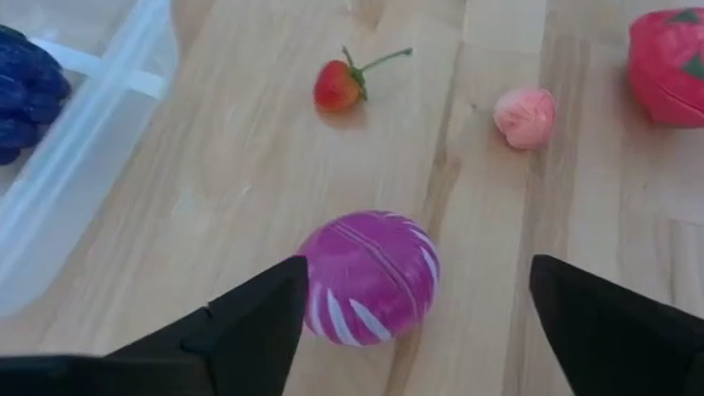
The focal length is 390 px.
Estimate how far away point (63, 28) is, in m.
0.211
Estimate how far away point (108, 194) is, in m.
0.181
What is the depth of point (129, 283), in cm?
16.8
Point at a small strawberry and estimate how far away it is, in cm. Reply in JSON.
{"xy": [339, 88], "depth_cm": 18.9}
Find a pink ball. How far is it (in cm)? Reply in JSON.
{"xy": [374, 269], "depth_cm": 12.8}
